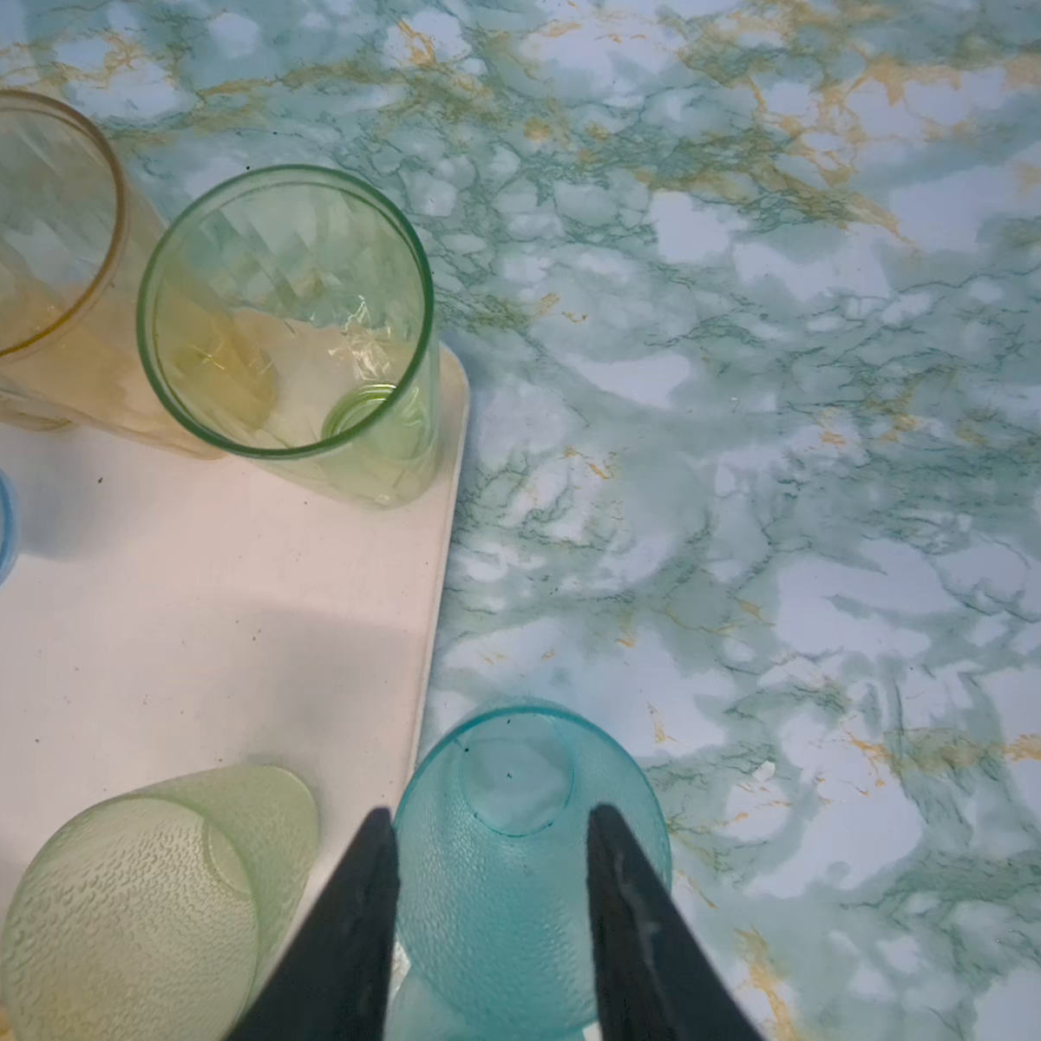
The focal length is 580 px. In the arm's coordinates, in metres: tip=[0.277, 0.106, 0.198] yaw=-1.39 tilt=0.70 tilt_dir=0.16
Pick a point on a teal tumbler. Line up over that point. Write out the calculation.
Teal tumbler: pixel (527, 891)
Spot straight below the gripper: (473, 762)
Gap right in the picture ≈ 0.015 m
Gap up in the picture ≈ -0.032 m
Picture right, in the arm's axes = (cos(yaw), sin(yaw)) = (cos(-1.39), sin(-1.39)) = (0.180, -0.984)
Picture up, in the arm's axes = (-sin(yaw), cos(yaw)) = (0.984, 0.180)
Move = gap right · picture right + gap up · picture up = 0.015 · (0.180, -0.984) + (-0.032) · (0.984, 0.180) = (-0.029, -0.021) m
Target = tip + move = (0.277, 0.106) + (-0.029, -0.021) = (0.248, 0.085) m
Length of the move = √((-0.029)² + (-0.021)²) = 0.036 m
Already lined up (within 0.02 m)? 0.036 ≥ 0.02, so no
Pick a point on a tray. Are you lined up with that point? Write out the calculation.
Tray: pixel (209, 623)
Spot straight below the gripper: (473, 762)
Gap right in the picture ≈ -0.129 m
Gap up in the picture ≈ 0.042 m
Picture right, in the arm's axes = (cos(yaw), sin(yaw)) = (cos(-1.39), sin(-1.39)) = (0.180, -0.984)
Picture up, in the arm's axes = (-sin(yaw), cos(yaw)) = (0.984, 0.180)
Move = gap right · picture right + gap up · picture up = -0.129 · (0.180, -0.984) + 0.042 · (0.984, 0.180) = (0.018, 0.134) m
Target = tip + move = (0.277, 0.106) + (0.018, 0.134) = (0.295, 0.240) m
Length of the move = √(0.018² + 0.134²) = 0.135 m
Lined up (within 0.02 m)? 0.135 ≥ 0.02, so no
